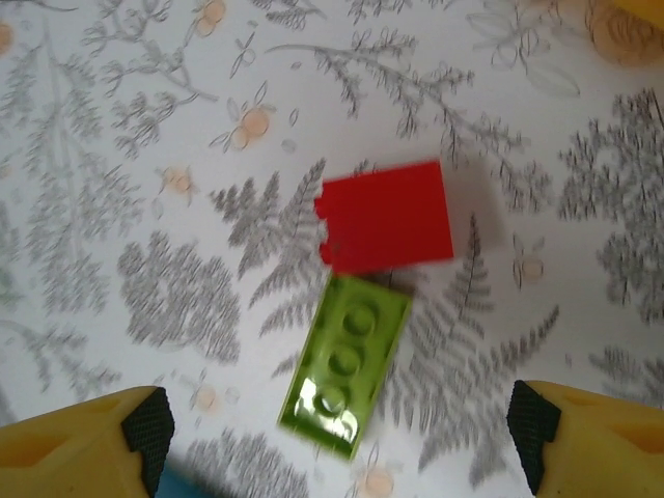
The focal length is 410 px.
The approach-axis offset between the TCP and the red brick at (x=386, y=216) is 0.050 m.
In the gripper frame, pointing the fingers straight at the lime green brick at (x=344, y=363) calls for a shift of 0.003 m to the right and 0.031 m down.
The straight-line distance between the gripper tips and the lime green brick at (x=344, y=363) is 0.058 m.
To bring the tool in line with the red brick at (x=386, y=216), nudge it right.
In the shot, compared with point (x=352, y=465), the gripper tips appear higher.
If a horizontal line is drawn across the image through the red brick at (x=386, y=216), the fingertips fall below it.
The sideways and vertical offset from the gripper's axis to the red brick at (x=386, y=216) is 0.015 m to the right and 0.027 m up.
